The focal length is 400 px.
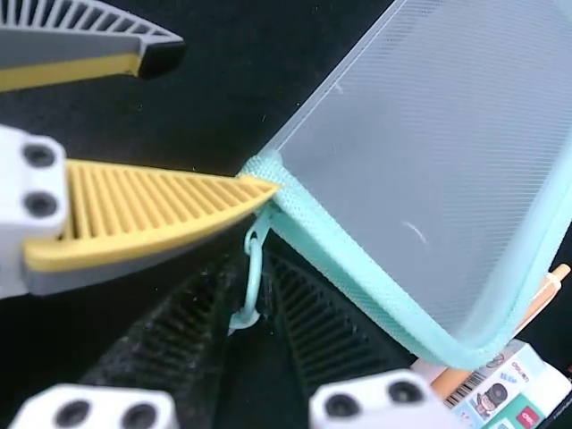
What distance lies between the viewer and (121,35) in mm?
127

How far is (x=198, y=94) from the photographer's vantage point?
0.666ft

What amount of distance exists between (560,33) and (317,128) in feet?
0.46

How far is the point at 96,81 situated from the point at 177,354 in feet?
0.55

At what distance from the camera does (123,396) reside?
61 millimetres

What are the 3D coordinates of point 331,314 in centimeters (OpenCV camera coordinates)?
(1.0, 2.2, 8.3)

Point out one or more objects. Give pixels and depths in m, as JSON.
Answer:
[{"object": "stationery", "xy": [509, 384], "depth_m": 0.217}]

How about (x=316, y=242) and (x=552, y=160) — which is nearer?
(x=316, y=242)

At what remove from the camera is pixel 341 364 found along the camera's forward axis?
0.236ft

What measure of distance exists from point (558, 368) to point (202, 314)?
23.3cm

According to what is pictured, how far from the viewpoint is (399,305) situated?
0.463 feet

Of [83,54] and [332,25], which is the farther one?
[332,25]

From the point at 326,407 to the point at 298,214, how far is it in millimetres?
70

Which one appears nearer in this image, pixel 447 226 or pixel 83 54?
pixel 83 54

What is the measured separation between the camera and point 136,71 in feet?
0.46

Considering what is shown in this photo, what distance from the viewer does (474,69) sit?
0.646ft

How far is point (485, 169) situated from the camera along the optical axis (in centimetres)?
19.5

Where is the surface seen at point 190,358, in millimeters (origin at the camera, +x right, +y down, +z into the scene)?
(-16, 27, 72)
